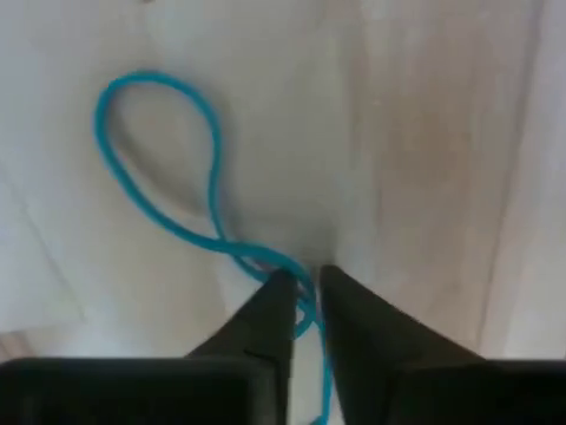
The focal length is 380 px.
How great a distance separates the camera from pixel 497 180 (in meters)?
0.085

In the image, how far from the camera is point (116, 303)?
10.5 cm

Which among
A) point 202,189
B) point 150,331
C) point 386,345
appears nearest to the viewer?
point 386,345

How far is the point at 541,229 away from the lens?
9.2cm

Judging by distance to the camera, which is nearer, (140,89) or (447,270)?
(140,89)

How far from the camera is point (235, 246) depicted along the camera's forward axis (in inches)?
3.64

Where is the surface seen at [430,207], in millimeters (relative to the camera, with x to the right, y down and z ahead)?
(33, -1, 88)

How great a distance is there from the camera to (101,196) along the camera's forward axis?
8.8 cm

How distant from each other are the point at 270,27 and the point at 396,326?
5.9cm

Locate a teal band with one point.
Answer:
[157,165]

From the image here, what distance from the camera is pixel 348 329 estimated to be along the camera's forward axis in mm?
79

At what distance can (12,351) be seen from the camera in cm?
11.5

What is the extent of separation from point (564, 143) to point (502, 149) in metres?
0.013

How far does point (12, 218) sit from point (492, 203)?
4.44 inches

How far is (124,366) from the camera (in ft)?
0.116

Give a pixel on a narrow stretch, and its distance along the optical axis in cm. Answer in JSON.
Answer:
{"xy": [297, 274], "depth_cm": 9.8}

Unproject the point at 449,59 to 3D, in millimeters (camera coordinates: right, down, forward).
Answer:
(32, -29, 74)

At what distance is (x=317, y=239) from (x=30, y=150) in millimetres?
67
